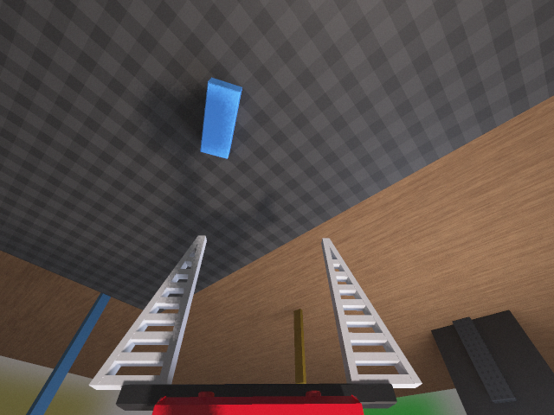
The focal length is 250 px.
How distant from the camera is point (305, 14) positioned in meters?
0.203

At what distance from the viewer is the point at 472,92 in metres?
0.239

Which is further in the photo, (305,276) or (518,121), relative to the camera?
(305,276)

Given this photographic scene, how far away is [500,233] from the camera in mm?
1416

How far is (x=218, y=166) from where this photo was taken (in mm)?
299

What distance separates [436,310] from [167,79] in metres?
2.432

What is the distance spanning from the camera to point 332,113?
255 mm

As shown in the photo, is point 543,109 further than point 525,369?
No

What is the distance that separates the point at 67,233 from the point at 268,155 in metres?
0.343

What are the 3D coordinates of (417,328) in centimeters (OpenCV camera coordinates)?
(123.8, 106.3, 220.9)

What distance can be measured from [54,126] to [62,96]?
4.2cm

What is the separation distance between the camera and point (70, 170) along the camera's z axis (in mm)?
309

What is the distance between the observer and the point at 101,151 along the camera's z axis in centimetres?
29.0

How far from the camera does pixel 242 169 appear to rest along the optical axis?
0.989 feet

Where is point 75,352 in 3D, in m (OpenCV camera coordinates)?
(-1.081, 0.779, 1.348)

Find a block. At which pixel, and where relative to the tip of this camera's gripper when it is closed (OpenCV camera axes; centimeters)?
[220,117], offset (-4.8, -10.6, 9.8)

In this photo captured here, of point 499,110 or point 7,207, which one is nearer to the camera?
point 499,110

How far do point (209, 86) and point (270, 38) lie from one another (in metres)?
0.067
